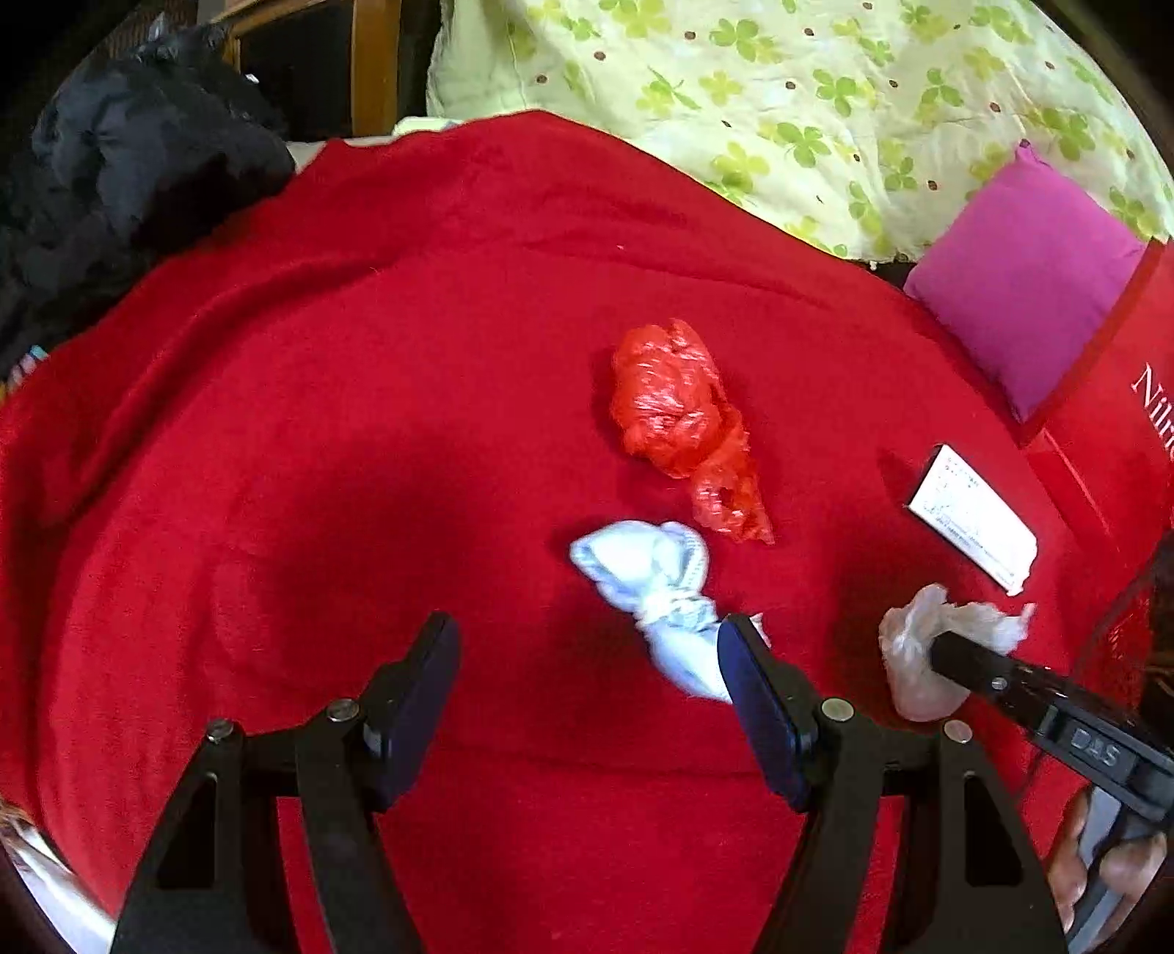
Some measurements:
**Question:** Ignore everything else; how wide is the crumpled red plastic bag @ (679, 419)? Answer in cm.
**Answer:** ~5.0 cm

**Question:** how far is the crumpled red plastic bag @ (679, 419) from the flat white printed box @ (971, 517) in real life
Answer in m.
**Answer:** ~0.192 m

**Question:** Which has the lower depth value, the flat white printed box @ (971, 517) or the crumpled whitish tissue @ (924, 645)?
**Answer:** the crumpled whitish tissue

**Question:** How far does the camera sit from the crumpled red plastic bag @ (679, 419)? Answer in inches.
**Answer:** ~7.9 in

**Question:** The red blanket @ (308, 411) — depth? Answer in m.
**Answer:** ~0.213 m

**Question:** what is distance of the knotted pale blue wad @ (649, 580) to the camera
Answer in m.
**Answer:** ~0.168 m

